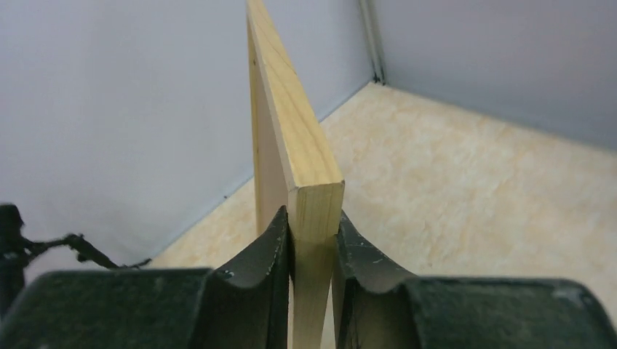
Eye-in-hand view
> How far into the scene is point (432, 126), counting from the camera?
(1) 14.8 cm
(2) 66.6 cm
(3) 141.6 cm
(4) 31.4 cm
2
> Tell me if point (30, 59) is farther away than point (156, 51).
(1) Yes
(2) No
2
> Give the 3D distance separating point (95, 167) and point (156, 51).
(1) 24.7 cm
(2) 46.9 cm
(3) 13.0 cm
1
